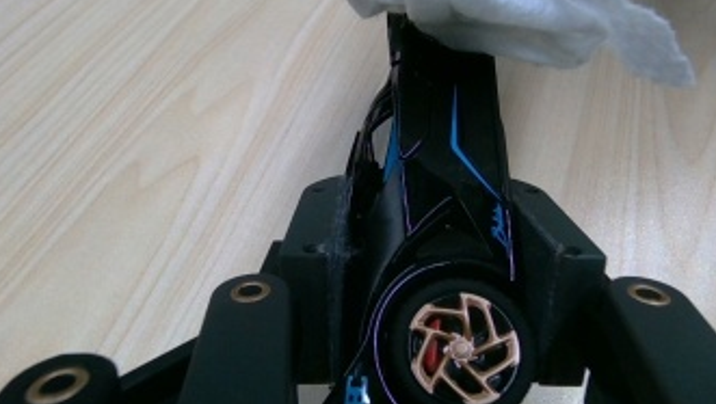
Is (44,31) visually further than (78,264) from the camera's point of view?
Yes

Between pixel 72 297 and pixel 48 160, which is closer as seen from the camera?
pixel 72 297

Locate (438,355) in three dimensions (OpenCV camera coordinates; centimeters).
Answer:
(1.2, 2.3, 7.2)

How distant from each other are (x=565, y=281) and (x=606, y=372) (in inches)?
0.54

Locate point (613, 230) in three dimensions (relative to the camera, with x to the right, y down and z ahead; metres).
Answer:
(0.081, 0.009, 0.145)

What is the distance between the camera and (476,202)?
0.08 m

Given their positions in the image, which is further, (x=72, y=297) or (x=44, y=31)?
(x=44, y=31)

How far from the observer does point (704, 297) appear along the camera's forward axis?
0.430ft

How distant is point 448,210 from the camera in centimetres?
8.3

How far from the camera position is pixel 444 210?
0.08 meters

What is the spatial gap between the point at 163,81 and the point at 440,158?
15.8cm

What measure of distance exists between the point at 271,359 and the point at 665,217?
0.14m

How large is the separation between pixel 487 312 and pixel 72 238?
15.3cm

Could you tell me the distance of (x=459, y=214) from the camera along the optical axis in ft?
0.27

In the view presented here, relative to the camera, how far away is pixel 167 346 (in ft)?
0.47

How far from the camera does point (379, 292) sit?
0.254ft

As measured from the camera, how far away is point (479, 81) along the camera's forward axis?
9.5cm

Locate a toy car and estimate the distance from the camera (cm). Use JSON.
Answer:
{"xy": [451, 249], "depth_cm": 7.9}
